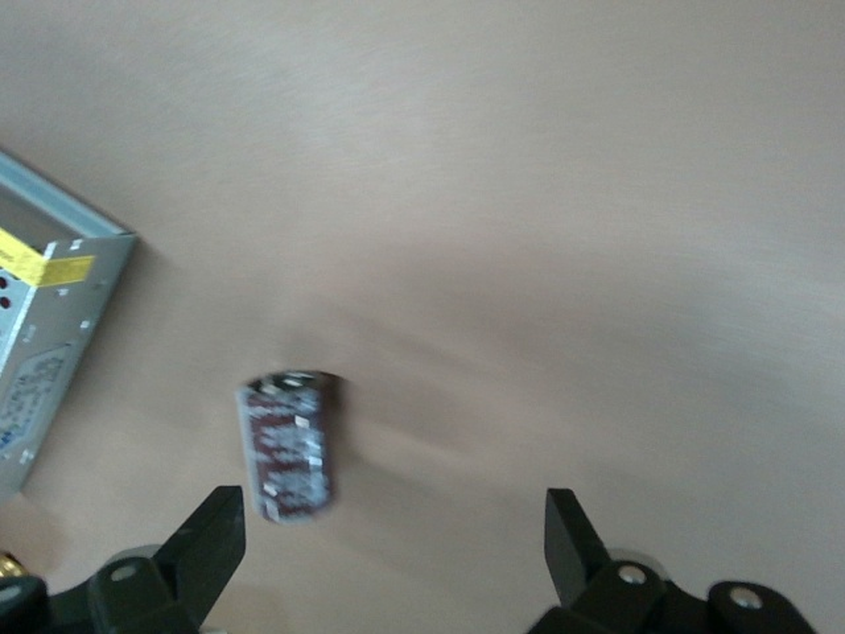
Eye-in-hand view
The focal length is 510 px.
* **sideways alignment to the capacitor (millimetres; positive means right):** -36
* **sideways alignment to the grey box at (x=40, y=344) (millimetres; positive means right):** -120
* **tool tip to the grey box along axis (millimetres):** 12
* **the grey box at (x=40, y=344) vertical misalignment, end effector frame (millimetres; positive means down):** -54
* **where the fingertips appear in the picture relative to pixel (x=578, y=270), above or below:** below
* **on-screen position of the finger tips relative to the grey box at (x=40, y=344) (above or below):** below
